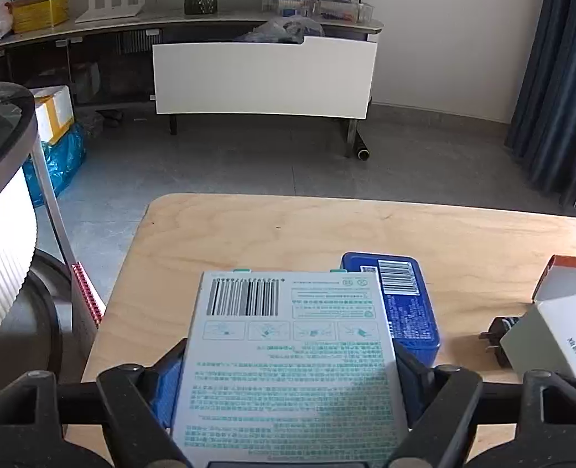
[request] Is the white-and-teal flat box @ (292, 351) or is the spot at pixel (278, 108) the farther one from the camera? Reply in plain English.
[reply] Ranking the white-and-teal flat box @ (292, 351) and the spot at pixel (278, 108) by depth, the farther comes out as the spot at pixel (278, 108).
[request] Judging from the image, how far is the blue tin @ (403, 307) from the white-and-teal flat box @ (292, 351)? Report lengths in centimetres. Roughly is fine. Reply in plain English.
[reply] The distance from the blue tin @ (403, 307) to the white-and-teal flat box @ (292, 351) is 15 centimetres.
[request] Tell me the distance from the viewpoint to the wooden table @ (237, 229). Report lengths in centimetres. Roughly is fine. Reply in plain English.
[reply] Seen from the camera, the wooden table @ (237, 229) lies at a depth of 36 centimetres.
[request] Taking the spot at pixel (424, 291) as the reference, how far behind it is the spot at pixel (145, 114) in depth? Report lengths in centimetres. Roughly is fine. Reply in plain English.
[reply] The additional distance from the camera to the spot at pixel (145, 114), beyond the spot at pixel (424, 291), is 122 centimetres.
